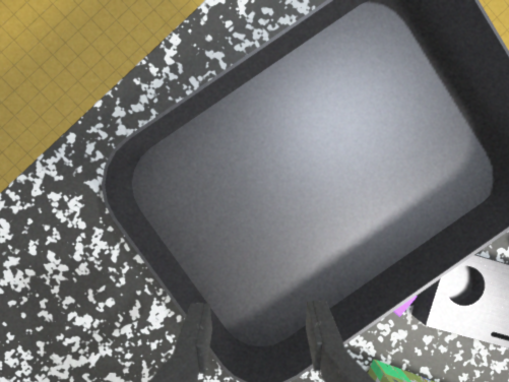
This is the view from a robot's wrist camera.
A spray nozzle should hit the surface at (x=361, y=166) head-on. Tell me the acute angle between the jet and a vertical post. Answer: 0°
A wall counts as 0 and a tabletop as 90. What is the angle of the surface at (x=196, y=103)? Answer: 0°
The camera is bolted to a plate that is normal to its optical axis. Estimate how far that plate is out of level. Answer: 3°
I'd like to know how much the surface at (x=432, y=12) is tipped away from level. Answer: 90°
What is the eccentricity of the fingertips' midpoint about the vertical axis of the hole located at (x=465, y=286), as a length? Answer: 22.1 centimeters
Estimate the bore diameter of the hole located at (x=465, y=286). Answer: 4.1 centimeters
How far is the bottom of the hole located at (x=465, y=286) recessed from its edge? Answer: 1.4 centimeters
